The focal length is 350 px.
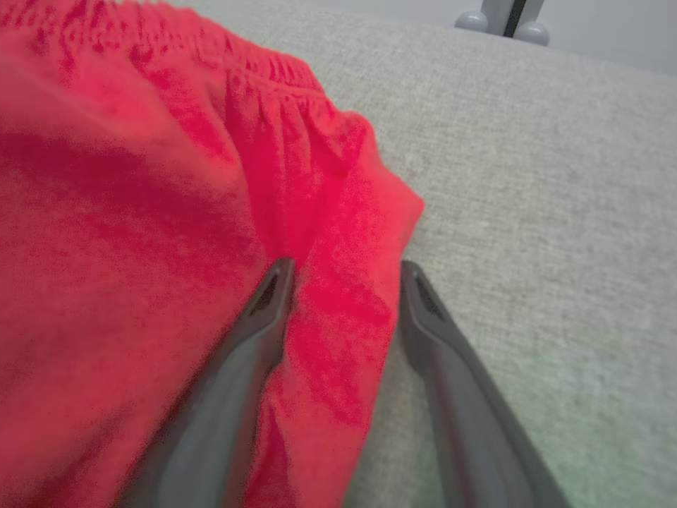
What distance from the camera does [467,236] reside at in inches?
3.99

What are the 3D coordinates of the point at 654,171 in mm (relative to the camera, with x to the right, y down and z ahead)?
(113, -30, 114)

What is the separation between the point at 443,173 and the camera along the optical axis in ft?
0.377

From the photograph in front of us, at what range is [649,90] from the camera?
14.3cm

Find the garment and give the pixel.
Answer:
[77, 212]

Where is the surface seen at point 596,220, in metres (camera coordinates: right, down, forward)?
(0.081, -0.011, 0.103)

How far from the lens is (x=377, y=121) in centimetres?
12.9

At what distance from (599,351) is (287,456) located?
0.259 ft

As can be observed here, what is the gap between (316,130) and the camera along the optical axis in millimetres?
105

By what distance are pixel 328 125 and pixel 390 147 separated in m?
0.026

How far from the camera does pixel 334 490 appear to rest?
6.7cm

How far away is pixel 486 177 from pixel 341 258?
61mm

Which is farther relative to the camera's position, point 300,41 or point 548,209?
point 300,41

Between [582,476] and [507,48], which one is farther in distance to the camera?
[507,48]

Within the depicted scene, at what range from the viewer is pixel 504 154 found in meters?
0.119

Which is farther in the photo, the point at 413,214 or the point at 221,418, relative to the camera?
the point at 413,214

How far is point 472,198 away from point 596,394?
0.205 feet

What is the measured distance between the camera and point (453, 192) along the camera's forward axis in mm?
110
